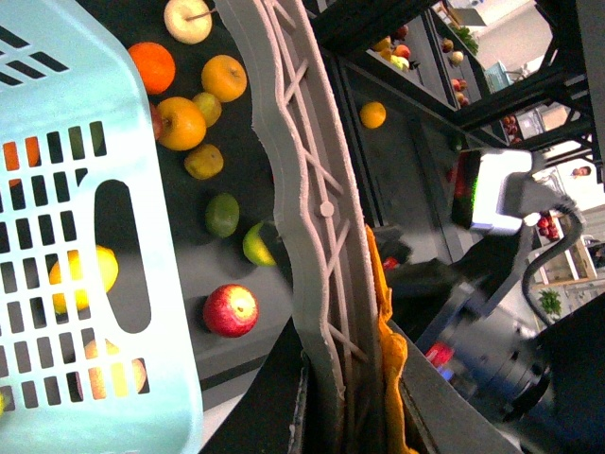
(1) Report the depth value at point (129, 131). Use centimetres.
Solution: 26.4 centimetres
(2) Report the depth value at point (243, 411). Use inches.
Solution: 2.4 inches
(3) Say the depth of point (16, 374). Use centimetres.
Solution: 25.9 centimetres
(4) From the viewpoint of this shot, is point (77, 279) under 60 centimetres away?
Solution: yes
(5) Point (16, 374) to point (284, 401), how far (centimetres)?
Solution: 28.7 centimetres
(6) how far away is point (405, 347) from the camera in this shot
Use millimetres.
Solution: 73 millimetres
